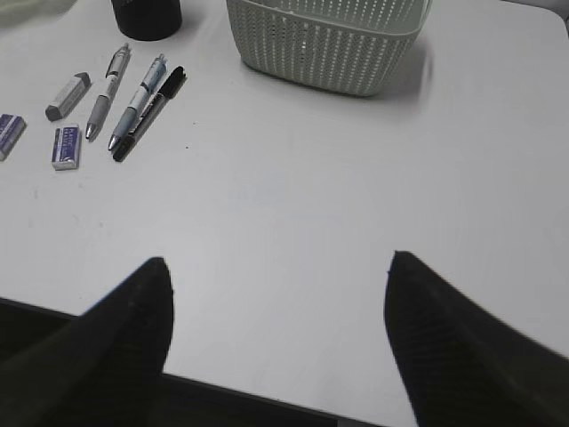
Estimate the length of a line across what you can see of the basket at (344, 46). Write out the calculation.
True size ≈ 18.1 cm
Opposite edges: (237, 48), (408, 48)
Size in pixels = 408 - 237 = 171 px
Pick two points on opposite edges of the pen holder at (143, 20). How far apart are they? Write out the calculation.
True size ≈ 7.4 cm
Opposite edges: (116, 20), (181, 20)
Size in pixels = 181 - 116 = 65 px
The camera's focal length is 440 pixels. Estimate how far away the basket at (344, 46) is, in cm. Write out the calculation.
Distance = focal length × true size / size in pixels = 440 × 18.1 / 171 = 46.6 cm
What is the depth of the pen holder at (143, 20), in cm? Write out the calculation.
Distance = focal length × true size / size in pixels = 440 × 7.4 / 65 = 50.1 cm
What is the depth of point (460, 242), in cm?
39.0
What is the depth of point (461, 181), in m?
0.430
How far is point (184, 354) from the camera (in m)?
0.321
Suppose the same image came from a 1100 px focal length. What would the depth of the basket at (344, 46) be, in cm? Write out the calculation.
Distance = focal length × true size / size in pixels = 1100 × 18.1 / 171 = 116.4 cm
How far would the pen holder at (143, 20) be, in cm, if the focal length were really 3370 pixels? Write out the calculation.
Distance = focal length × true size / size in pixels = 3370 × 7.4 / 65 = 383.7 cm
